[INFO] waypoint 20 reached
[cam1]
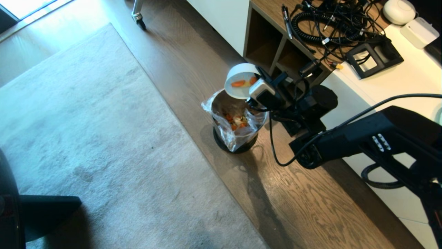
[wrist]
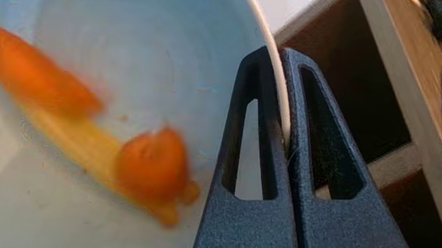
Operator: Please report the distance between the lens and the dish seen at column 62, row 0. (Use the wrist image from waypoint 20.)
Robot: About 6.1 inches
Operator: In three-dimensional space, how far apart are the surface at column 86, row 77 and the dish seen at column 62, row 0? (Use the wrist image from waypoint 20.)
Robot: About 1.1 inches
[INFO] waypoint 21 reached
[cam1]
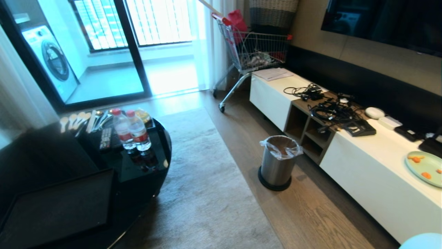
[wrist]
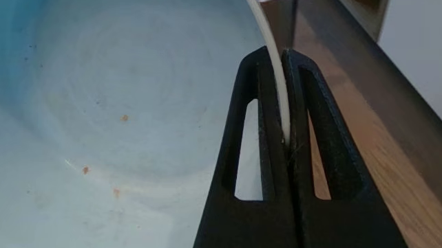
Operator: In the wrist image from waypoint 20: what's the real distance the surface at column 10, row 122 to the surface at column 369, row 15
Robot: About 10.3 inches
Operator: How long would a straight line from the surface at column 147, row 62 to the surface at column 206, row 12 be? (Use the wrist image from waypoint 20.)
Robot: About 1.3 inches
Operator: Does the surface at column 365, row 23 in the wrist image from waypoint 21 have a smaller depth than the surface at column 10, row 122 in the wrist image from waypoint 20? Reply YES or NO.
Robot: NO
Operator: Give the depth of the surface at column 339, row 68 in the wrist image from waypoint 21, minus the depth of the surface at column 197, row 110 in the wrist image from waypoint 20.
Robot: 35.7 inches
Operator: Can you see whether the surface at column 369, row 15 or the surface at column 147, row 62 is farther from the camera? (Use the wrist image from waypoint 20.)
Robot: The surface at column 369, row 15
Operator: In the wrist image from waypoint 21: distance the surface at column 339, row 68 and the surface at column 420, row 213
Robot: About 15.4 inches
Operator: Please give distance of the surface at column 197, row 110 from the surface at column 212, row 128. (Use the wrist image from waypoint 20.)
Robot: About 0.3 inches
